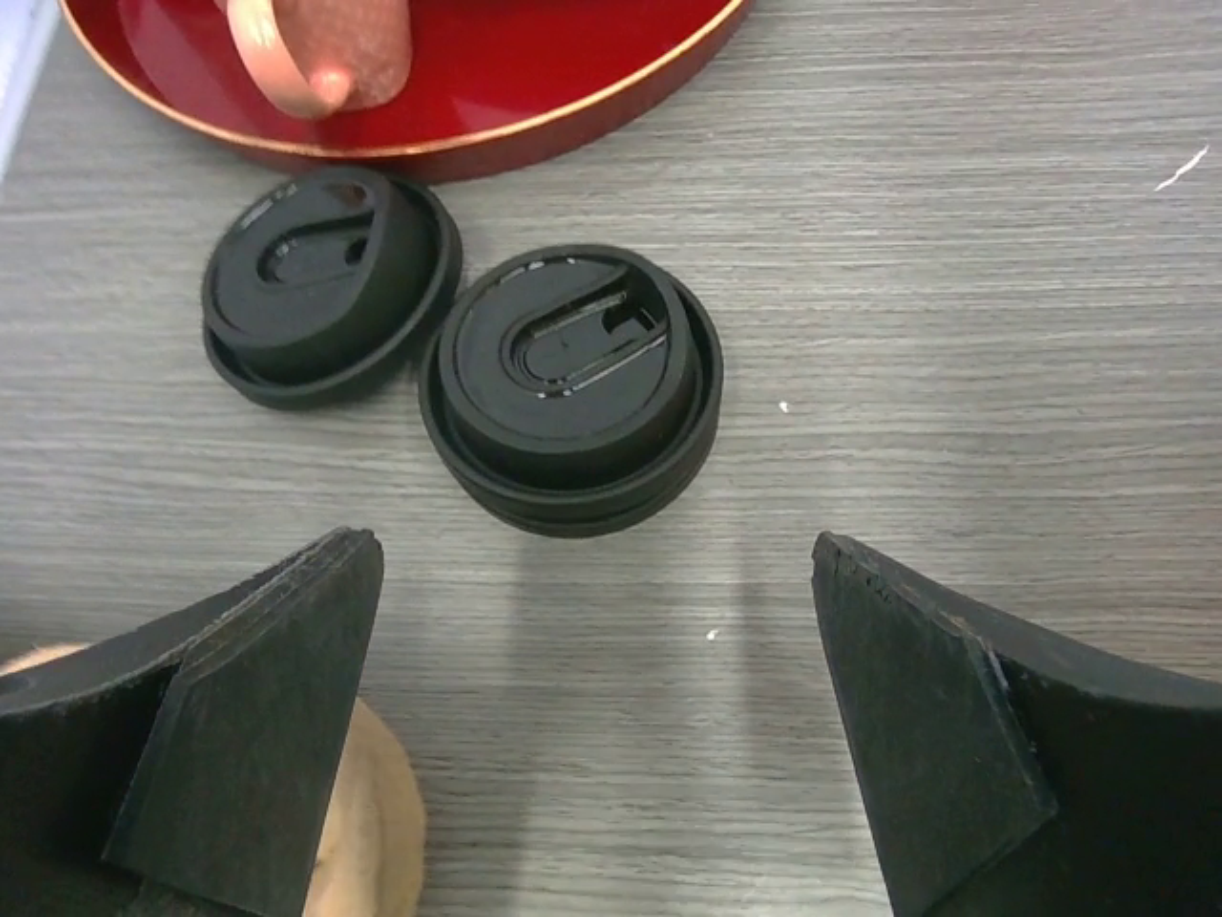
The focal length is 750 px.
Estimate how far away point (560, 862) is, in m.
0.194
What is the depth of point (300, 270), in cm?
22.9
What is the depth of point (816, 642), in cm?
20.7
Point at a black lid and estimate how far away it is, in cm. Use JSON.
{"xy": [569, 373], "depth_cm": 20.5}
